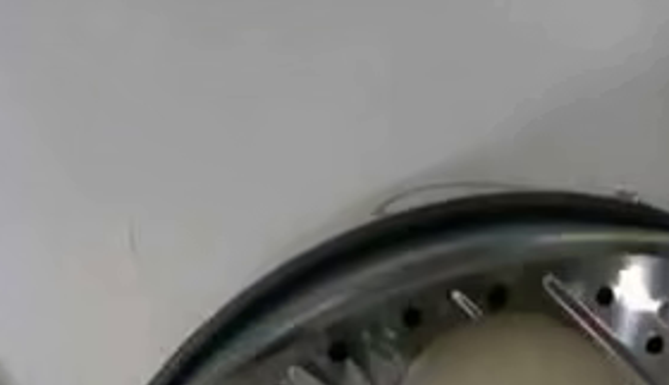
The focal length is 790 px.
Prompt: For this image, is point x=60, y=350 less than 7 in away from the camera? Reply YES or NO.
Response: NO

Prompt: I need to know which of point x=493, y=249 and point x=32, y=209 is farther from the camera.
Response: Point x=32, y=209

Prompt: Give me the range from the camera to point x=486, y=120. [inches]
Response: 15.3 in

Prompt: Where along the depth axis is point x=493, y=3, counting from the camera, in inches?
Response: 15.1 in

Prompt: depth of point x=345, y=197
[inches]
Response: 15.4 in

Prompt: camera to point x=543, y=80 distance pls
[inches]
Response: 15.2 in

